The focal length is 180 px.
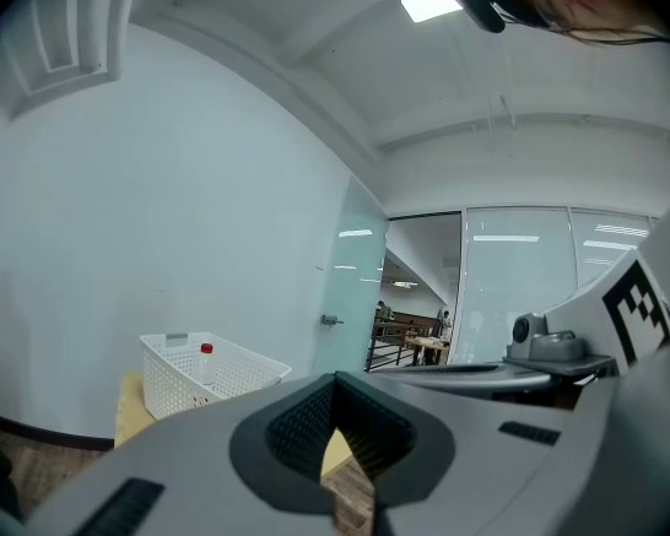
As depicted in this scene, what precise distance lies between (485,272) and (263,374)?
77.25 inches

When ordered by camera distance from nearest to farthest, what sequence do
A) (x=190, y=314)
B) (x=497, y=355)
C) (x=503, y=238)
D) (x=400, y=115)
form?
(x=190, y=314) → (x=497, y=355) → (x=503, y=238) → (x=400, y=115)

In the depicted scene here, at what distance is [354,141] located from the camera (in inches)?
82.80

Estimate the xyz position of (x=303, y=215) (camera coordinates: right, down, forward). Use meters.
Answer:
(-0.241, -0.410, 1.400)

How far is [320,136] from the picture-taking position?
180.4cm

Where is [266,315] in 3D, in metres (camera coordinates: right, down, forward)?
(-0.465, 0.323, 1.189)

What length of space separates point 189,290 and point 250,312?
398 mm

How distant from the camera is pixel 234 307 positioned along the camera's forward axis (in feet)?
3.35

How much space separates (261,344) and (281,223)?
0.85 m

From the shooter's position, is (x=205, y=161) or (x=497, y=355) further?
(x=497, y=355)

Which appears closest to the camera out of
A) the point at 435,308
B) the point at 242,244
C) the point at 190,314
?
the point at 190,314

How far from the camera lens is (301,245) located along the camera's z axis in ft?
4.59

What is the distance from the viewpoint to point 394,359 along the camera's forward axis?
3.79 metres

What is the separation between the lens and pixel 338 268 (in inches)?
63.29

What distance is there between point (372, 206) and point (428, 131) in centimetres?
143.4

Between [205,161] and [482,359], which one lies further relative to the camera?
[482,359]

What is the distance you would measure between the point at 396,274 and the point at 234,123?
4.18m

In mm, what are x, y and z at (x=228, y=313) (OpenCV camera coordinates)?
(-633, 265, 990)

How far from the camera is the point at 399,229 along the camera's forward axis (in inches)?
121.04

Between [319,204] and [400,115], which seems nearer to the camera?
[319,204]

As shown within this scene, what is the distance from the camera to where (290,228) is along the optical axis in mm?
1316

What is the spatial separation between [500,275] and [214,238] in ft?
7.49

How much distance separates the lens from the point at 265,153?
44.13 inches
